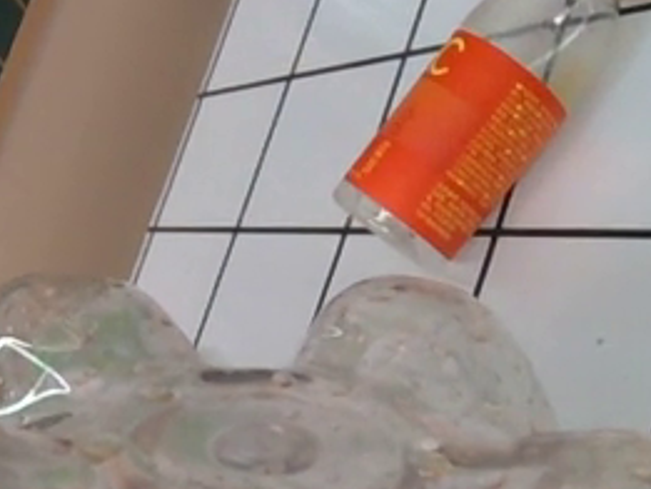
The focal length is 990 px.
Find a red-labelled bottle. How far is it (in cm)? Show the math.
Location: (490, 101)
Endpoints: (455, 34), (565, 116)
Size in the image = sqrt((565 - 455)^2 + (116 - 34)^2) = 137 px
True size ≈ 5.5 cm
Distance from the camera = focal length * true size / size in the image = 990 * 5.5 / 137 = 39.7 cm
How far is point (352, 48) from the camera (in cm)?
55.5
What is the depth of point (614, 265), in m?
0.372
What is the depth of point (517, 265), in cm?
40.9
